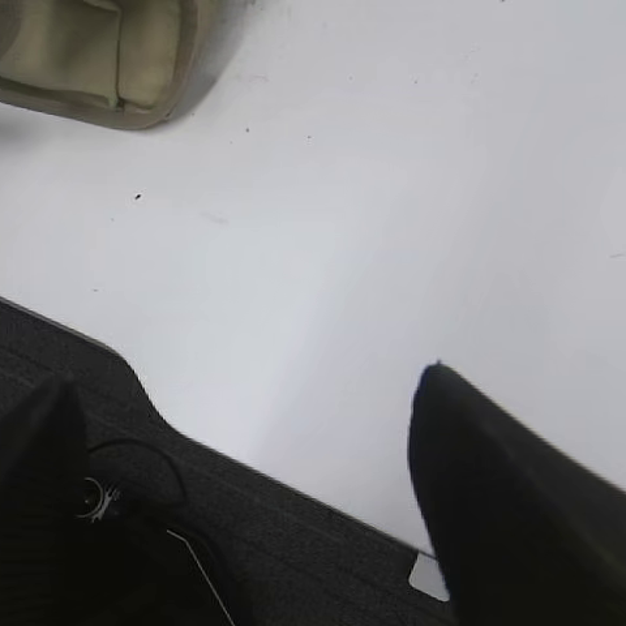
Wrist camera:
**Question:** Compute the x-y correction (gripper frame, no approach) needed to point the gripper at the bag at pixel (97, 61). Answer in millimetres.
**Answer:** 79 millimetres to the left / 40 millimetres up

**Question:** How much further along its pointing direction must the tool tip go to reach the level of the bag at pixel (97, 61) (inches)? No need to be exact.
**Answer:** around 11 inches

